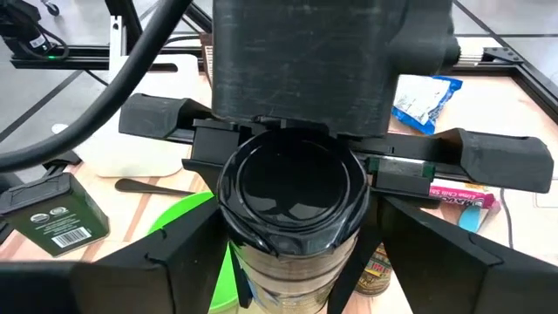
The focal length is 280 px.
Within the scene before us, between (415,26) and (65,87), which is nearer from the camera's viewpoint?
(415,26)

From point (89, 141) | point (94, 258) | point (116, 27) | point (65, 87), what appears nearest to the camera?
point (94, 258)

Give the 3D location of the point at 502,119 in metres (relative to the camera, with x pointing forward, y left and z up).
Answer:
(0.448, -0.355, 0.062)

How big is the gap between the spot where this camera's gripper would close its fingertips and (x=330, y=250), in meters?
0.035

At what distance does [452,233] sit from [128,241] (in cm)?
33.2

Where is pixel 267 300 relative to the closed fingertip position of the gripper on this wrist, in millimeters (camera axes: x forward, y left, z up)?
(4, 16, -39)

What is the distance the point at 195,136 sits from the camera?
0.434 feet

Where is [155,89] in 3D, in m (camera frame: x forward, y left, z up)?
(0.472, 0.207, 0.115)

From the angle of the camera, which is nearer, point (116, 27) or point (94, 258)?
point (94, 258)

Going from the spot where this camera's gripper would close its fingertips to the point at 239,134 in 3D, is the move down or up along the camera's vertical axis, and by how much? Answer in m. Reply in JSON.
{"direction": "up", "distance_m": 0.030}

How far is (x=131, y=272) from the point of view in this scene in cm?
4.7

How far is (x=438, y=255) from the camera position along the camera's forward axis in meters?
0.071

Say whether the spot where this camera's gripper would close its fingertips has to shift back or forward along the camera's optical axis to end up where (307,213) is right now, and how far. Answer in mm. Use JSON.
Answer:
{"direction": "back", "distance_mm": 31}

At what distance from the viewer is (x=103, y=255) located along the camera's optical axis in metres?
0.304

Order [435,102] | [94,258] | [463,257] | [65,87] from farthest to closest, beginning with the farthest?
1. [65,87]
2. [435,102]
3. [94,258]
4. [463,257]

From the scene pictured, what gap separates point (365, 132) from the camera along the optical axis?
0.068 metres

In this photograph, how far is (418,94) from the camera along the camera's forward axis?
1.381 feet

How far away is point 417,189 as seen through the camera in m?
0.114

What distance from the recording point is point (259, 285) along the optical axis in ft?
0.332

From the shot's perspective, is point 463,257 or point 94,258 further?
point 94,258

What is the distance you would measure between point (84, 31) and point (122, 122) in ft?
11.666

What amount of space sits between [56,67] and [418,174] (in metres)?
0.762

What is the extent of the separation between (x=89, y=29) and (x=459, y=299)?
373.3 centimetres

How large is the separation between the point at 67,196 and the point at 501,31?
386.5 centimetres

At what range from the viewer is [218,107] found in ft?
0.252

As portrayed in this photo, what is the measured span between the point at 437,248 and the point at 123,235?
0.336 m

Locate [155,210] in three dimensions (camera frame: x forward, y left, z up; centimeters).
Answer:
(34.4, 15.1, -6.3)
